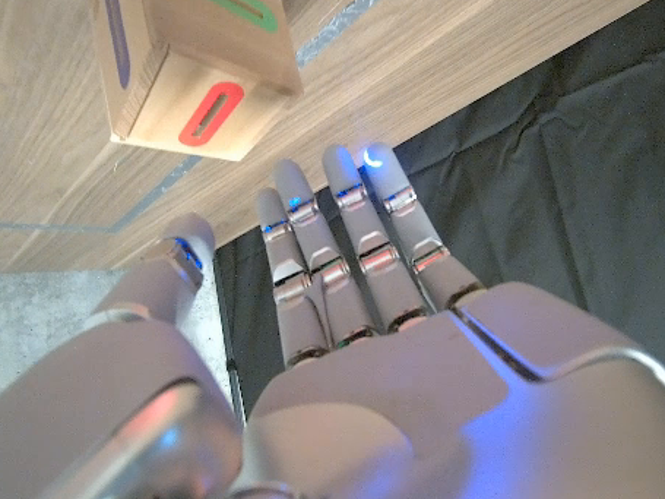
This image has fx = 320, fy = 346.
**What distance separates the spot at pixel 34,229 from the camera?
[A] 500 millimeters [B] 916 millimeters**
A

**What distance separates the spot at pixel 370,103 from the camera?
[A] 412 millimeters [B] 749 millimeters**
A

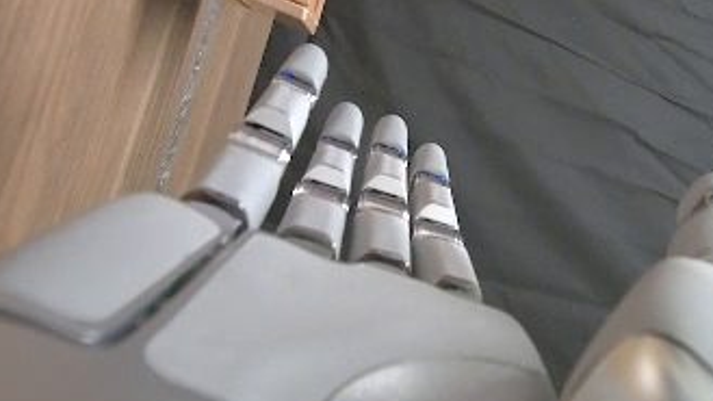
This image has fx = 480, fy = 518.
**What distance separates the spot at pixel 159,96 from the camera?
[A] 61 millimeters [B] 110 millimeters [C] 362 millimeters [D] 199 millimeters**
C

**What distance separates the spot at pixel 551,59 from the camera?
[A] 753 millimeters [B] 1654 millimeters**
A

